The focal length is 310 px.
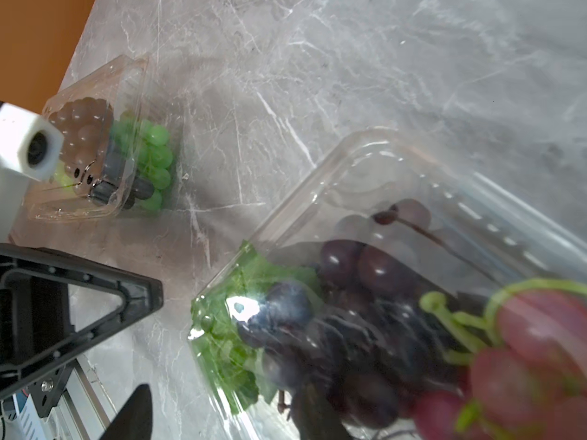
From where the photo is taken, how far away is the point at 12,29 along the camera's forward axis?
0.426 m

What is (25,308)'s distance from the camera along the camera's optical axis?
0.399 ft

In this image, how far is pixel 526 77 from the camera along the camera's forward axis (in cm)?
18.2

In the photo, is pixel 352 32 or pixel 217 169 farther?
pixel 217 169

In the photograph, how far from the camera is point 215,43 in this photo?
0.297 m

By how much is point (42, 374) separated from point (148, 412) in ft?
0.265

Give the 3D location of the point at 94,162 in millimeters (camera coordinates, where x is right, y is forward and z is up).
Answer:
(-152, 213, 42)

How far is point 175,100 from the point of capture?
30.6 centimetres

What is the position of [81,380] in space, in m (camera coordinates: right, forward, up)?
(-0.211, 0.274, -0.151)

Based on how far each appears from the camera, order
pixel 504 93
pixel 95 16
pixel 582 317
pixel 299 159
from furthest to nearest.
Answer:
pixel 95 16
pixel 299 159
pixel 504 93
pixel 582 317

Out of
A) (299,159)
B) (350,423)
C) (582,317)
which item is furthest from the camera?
(299,159)

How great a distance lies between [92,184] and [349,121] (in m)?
0.187

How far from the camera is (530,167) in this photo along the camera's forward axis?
0.564 ft

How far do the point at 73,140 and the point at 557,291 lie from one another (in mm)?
301

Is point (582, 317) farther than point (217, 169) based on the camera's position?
No

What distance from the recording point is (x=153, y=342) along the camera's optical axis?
24.4cm

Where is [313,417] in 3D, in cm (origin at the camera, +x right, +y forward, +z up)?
(0.4, 8.3, -4.7)

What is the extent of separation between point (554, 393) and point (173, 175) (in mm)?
270

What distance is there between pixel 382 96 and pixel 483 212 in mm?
85

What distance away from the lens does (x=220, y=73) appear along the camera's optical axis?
284 millimetres

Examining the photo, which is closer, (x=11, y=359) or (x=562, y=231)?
(x=11, y=359)

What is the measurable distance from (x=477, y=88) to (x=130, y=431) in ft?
0.691

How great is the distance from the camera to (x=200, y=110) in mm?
284
